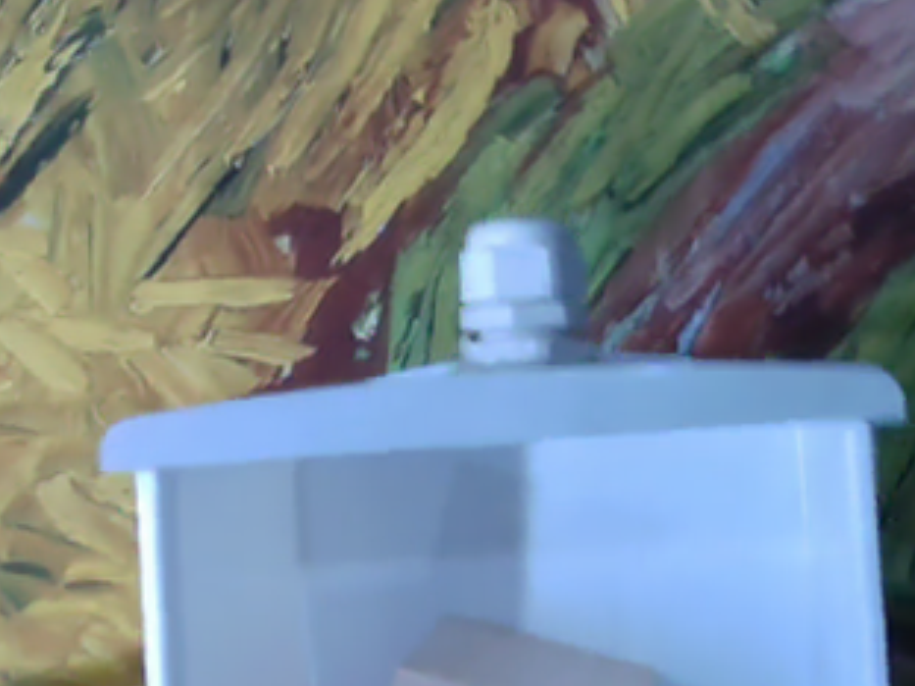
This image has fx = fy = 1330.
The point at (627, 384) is 7.2 in above the table.
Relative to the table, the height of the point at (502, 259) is 6.4 in.
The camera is 18.0 in above the table.
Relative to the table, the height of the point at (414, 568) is 4.0 in.
